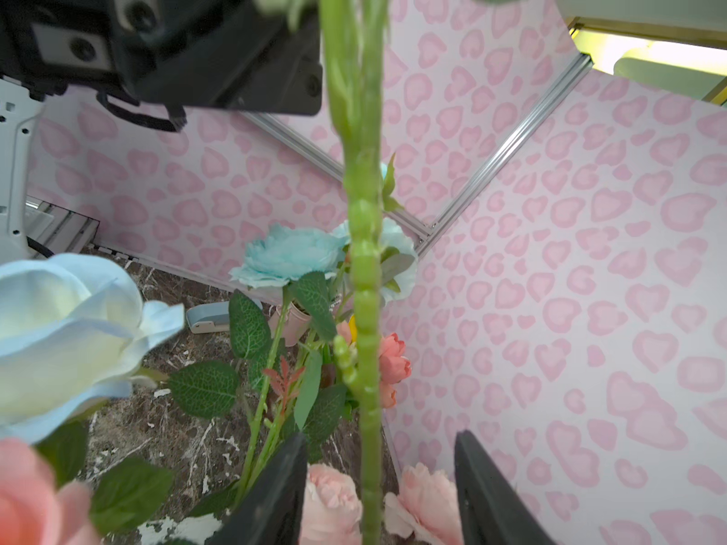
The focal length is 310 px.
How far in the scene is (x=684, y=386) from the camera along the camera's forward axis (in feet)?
1.446

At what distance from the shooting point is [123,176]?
2.166 ft

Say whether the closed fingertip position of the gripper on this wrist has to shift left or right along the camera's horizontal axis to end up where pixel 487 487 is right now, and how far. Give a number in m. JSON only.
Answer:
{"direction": "right", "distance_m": 0.022}

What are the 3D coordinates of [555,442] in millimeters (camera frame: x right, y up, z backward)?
(356, -292, -541)

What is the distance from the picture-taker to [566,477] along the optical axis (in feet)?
1.685

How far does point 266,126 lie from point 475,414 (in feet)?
2.387

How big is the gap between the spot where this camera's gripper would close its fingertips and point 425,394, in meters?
0.751

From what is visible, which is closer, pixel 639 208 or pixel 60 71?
pixel 60 71

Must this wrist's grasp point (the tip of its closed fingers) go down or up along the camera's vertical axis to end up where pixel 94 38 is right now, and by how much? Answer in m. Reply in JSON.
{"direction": "up", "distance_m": 0.117}

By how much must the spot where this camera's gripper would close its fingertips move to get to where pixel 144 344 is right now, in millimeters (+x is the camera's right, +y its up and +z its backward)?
(-86, 26, -22)

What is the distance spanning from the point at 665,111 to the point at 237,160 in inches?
34.81

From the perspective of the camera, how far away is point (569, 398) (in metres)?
0.549

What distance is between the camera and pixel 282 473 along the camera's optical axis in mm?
73

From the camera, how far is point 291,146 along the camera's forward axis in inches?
26.24

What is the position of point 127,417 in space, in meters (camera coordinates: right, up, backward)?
(-0.360, -0.207, -0.486)

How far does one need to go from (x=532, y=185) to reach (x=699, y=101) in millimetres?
303

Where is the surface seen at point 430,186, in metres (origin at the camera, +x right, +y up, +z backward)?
(0.191, 0.224, -0.844)

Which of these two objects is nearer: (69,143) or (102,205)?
(69,143)

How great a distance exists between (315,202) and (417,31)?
41.3cm

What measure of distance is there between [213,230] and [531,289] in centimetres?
76.7

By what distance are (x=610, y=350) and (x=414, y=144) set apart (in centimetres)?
58.5

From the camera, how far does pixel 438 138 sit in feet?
2.511

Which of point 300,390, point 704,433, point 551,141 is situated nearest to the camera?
point 300,390

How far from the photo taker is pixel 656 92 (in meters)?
0.590

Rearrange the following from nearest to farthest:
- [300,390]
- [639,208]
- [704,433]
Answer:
[300,390] < [704,433] < [639,208]

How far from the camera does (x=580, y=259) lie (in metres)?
0.609
